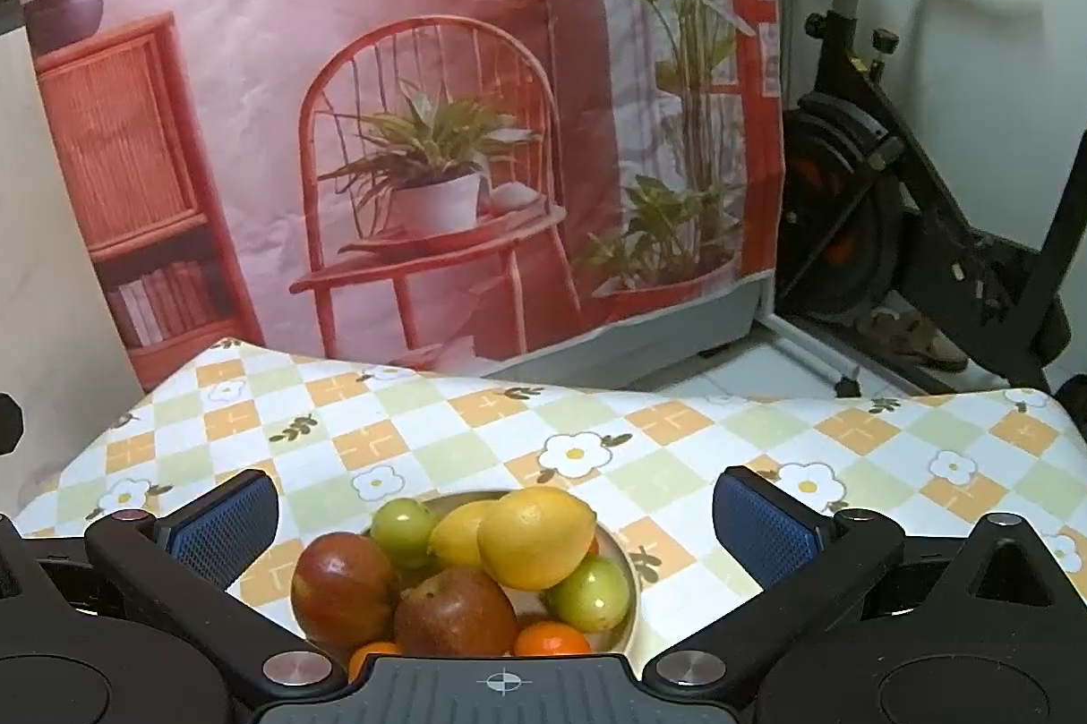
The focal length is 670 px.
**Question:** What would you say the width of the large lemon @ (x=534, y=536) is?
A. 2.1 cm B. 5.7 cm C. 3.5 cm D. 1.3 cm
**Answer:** B. 5.7 cm

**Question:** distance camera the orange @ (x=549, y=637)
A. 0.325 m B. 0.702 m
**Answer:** A. 0.325 m

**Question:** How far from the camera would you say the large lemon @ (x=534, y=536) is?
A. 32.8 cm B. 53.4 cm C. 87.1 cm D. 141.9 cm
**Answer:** A. 32.8 cm

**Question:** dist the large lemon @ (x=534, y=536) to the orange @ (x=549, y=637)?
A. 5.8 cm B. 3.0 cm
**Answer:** A. 5.8 cm

